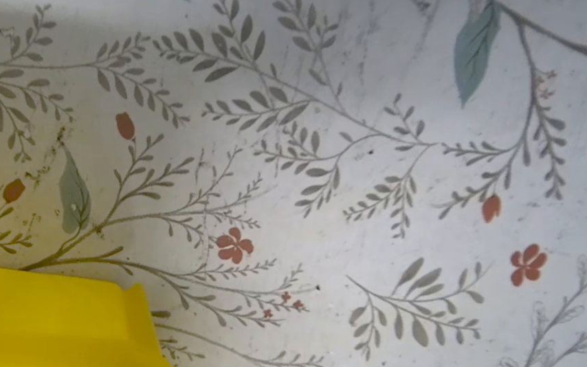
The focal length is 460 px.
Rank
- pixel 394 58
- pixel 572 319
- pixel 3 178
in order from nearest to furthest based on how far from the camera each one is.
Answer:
pixel 3 178 < pixel 394 58 < pixel 572 319

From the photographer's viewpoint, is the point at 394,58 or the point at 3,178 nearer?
the point at 3,178

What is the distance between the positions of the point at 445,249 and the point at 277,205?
76 millimetres

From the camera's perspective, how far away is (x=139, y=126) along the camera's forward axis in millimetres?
175

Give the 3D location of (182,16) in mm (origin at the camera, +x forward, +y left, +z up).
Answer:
(176, 42, 57)

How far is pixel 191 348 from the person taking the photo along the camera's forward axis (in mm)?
193

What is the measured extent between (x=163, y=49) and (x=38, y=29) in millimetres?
46

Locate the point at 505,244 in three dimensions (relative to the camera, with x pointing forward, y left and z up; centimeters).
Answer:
(23.5, -8.4, -2.7)

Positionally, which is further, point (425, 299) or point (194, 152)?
point (425, 299)

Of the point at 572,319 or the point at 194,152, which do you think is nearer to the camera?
the point at 194,152

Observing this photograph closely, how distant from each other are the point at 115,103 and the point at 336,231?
0.103m

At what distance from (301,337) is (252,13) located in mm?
126

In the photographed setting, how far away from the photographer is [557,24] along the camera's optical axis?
22.7cm

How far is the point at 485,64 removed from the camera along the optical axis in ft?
0.721

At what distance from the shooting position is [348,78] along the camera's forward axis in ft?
0.660

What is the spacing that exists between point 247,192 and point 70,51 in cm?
8.5

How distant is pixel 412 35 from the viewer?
208mm

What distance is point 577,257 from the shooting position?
0.248m

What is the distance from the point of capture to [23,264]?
0.536ft

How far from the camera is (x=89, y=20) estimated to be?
0.537 ft

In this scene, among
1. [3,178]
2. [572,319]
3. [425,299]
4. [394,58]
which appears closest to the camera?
[3,178]

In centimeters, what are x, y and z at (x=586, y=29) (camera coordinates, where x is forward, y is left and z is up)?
(23.1, -10.2, 5.1)
